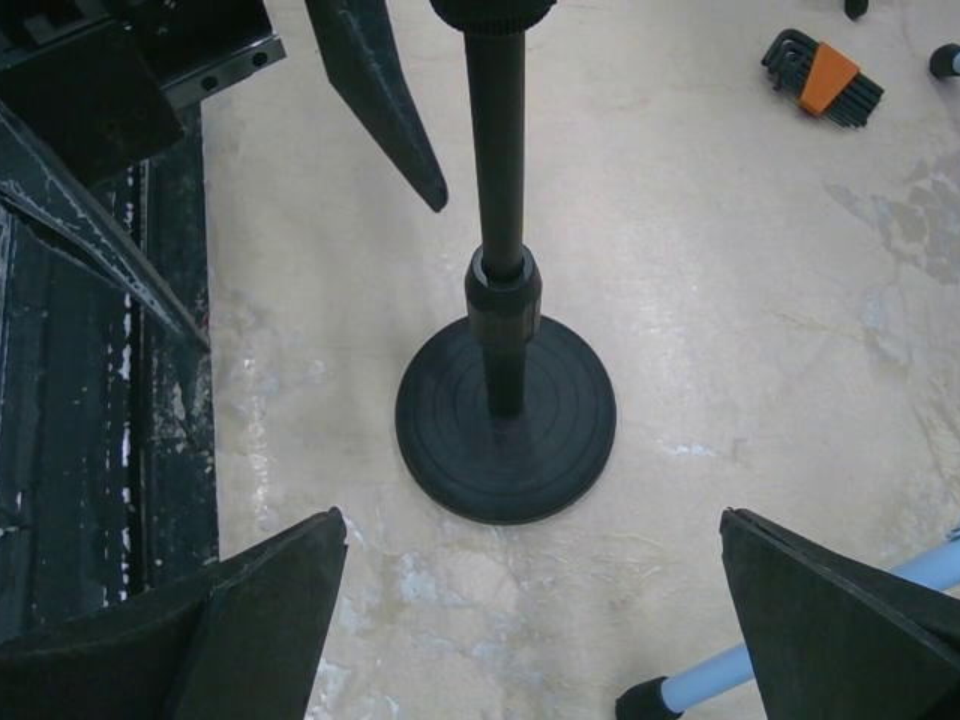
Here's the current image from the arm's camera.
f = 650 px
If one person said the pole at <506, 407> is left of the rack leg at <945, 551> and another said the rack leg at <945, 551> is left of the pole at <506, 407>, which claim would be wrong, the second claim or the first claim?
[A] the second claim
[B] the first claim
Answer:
[A]
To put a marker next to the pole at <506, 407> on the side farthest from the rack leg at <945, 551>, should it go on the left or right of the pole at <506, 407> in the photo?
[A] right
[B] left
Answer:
[B]
